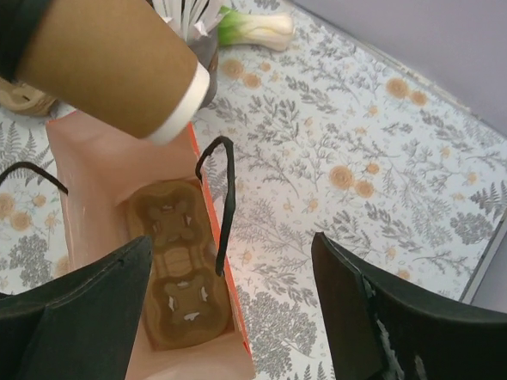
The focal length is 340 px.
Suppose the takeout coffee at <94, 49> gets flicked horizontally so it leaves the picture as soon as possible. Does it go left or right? left
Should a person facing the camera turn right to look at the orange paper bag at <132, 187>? yes
